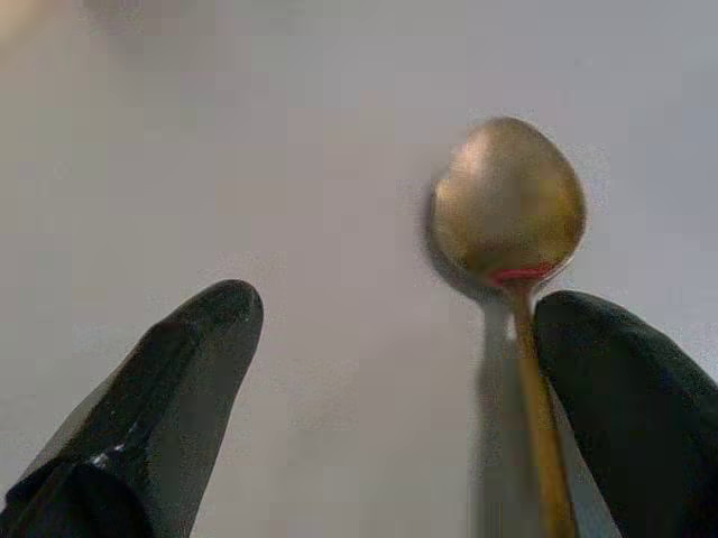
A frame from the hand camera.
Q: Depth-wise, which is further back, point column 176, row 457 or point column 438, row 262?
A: Point column 438, row 262.
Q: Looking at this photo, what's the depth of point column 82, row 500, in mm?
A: 55 mm.
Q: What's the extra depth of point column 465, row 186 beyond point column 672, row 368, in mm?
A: 66 mm.
